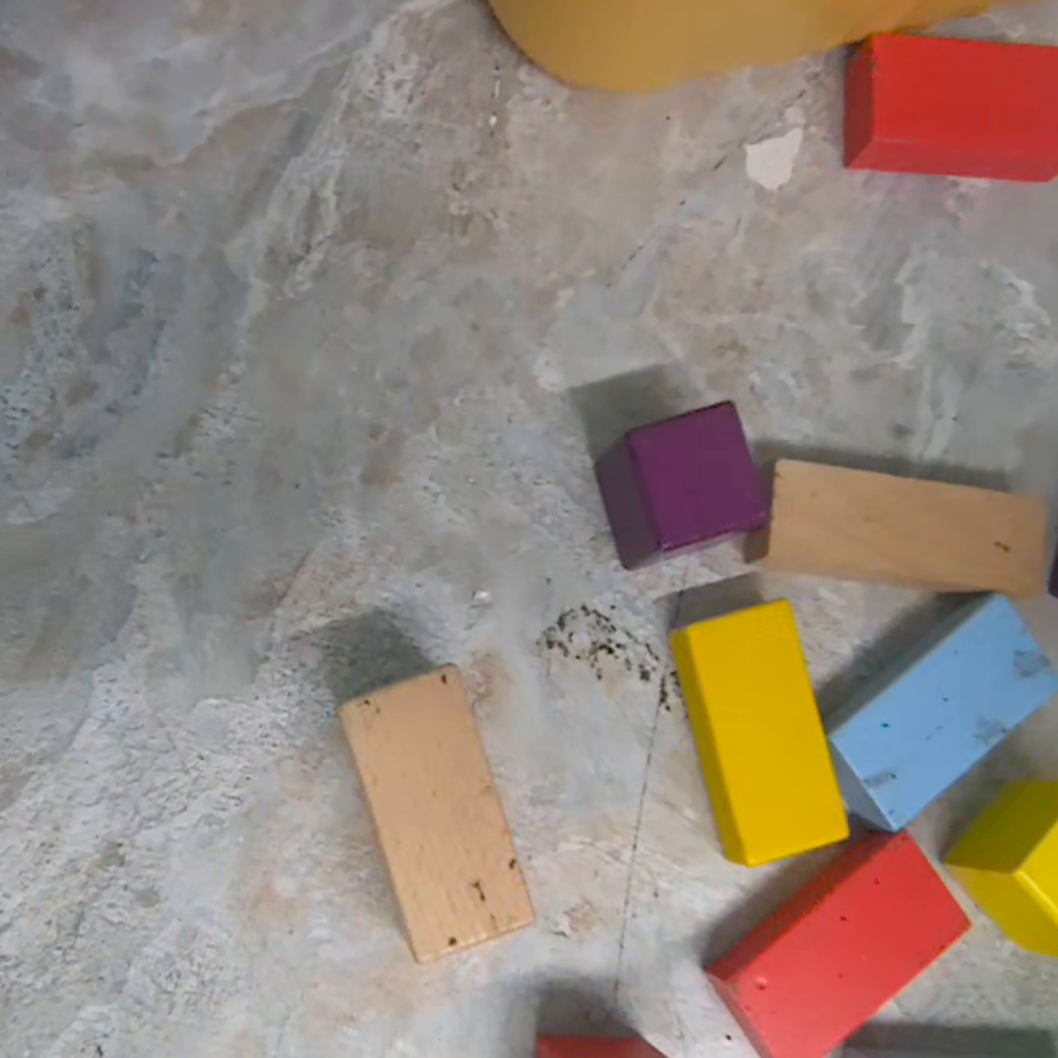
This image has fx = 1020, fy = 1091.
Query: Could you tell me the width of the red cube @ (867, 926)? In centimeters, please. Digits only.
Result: 3.4
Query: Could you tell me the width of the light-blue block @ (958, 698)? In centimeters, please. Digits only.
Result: 3.1
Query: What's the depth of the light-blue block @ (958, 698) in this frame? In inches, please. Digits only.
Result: 10.4
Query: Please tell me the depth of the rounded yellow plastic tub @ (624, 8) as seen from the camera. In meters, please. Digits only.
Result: 0.241
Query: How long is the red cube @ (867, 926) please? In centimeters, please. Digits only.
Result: 6.3
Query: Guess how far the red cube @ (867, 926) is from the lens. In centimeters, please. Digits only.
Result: 25.9
